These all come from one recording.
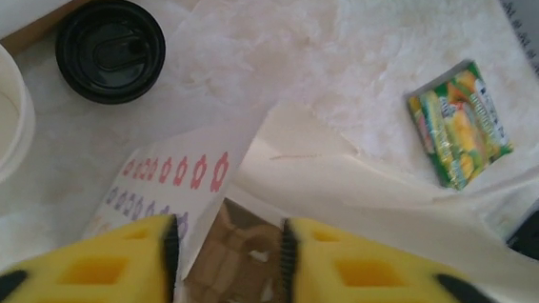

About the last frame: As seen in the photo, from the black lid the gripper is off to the right.
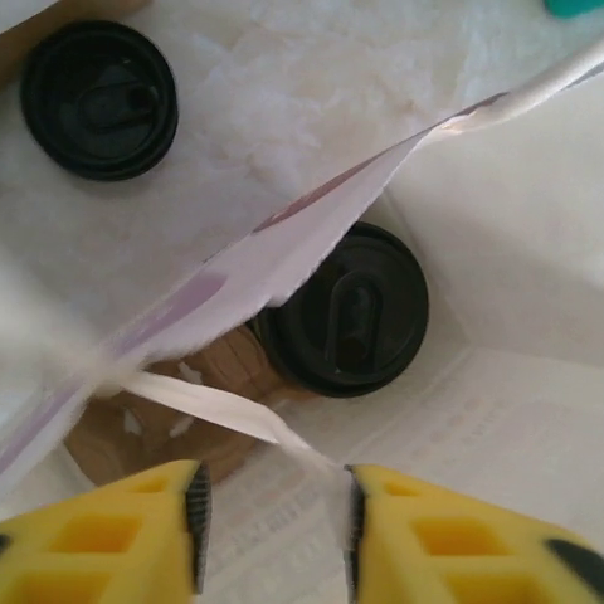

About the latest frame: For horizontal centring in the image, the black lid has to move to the right.
